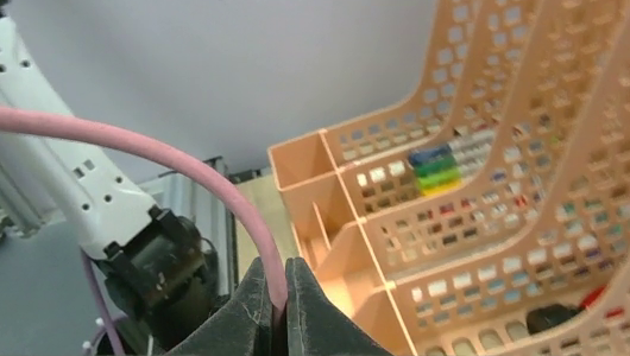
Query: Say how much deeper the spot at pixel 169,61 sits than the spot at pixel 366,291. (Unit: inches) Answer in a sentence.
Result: The depth gap between the spot at pixel 366,291 and the farther spot at pixel 169,61 is 7.4 inches.
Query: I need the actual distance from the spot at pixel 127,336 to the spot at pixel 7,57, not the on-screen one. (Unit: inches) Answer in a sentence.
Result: The distance from the spot at pixel 127,336 to the spot at pixel 7,57 is 11.8 inches.
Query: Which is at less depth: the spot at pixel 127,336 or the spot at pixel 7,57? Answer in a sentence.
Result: Looking at the spot at pixel 127,336 and the spot at pixel 7,57, the camera sits closer to the spot at pixel 7,57.
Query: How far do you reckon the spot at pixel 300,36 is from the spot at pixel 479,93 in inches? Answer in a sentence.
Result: The spot at pixel 300,36 and the spot at pixel 479,93 are 10.2 inches apart.
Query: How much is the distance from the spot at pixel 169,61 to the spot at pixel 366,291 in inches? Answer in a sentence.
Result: The Euclidean distance from the spot at pixel 169,61 to the spot at pixel 366,291 measures 15.5 inches.
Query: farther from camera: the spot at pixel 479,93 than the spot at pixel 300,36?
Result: No
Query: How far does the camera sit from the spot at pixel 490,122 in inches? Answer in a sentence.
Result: The range from the camera to the spot at pixel 490,122 is 20.7 inches.
